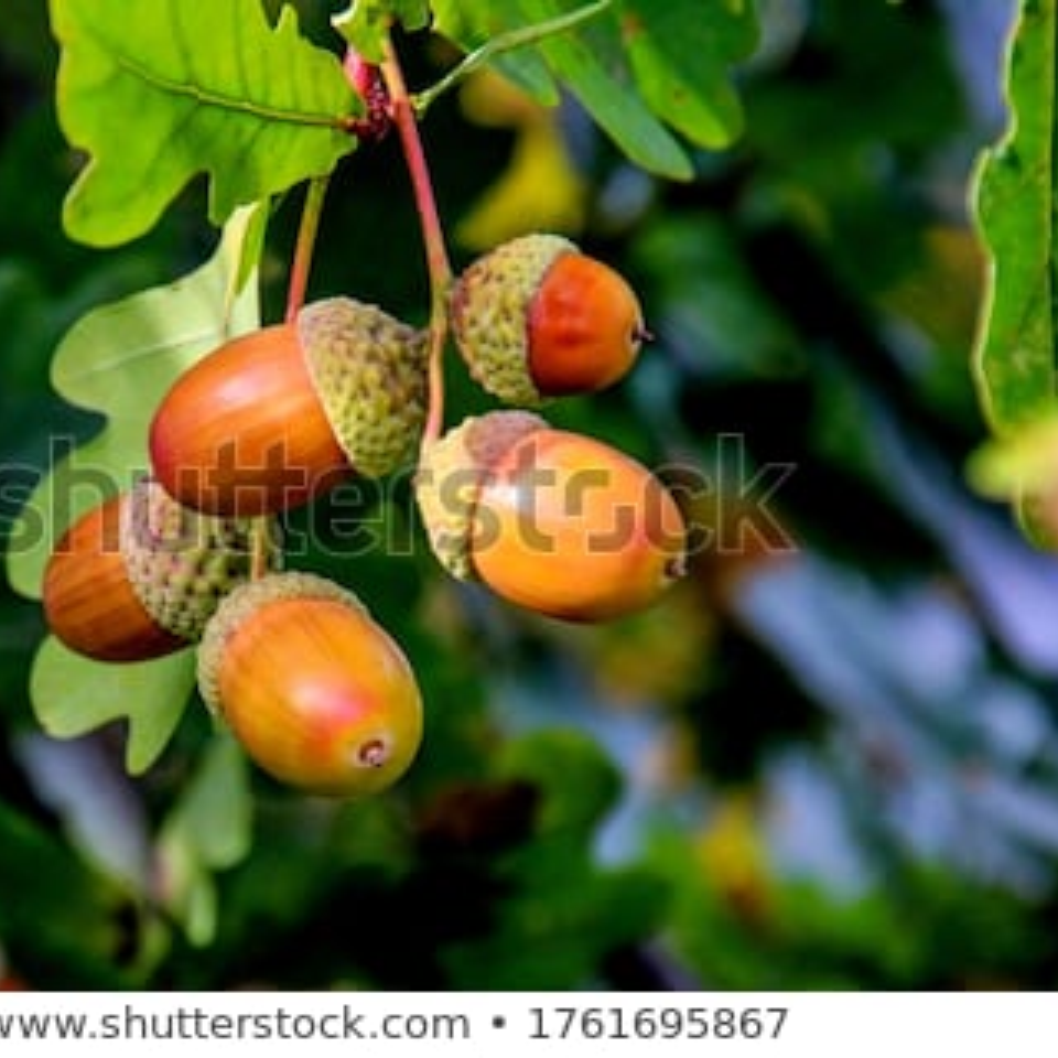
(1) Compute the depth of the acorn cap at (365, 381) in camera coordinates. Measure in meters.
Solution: It's about 0.430 m away.
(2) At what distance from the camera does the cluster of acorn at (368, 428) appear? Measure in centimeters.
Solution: That's 43.2 cm.
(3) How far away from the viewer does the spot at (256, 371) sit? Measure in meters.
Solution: Around 0.432 m.
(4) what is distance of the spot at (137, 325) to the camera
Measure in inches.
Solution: Depth: 18.3 in.
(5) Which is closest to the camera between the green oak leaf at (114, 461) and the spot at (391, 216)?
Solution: The closer one is the green oak leaf at (114, 461).
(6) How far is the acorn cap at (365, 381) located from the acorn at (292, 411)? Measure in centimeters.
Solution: Straight line: 0.8 cm.
